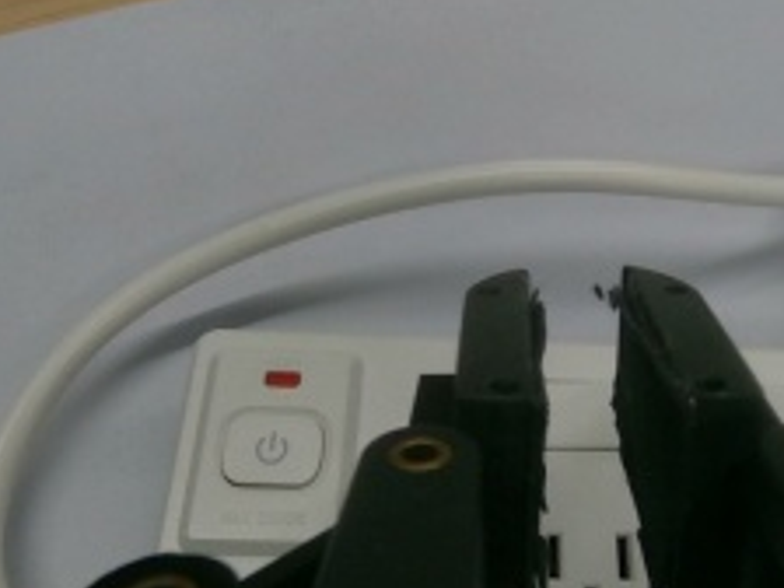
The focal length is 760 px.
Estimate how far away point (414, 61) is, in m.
0.221
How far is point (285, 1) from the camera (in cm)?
22.8
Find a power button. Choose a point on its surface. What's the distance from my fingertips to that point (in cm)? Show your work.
Where the fingertips would meet: at (566, 334), depth ≈ 11.2 cm
Power button: at (271, 439), depth ≈ 14.0 cm
Ahead = object depth − fingertip depth = 14.0 − 11.2 = 2.8 cm
Right of the fingertips ≈ -5.2 cm
Down from the fingertips ≈ 2.1 cm
Straight-line distance = √(ahead² + right² + down²) = √(2.8² + (-5.2)² + 2.1²) = 6.3 cm
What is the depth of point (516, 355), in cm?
8.5
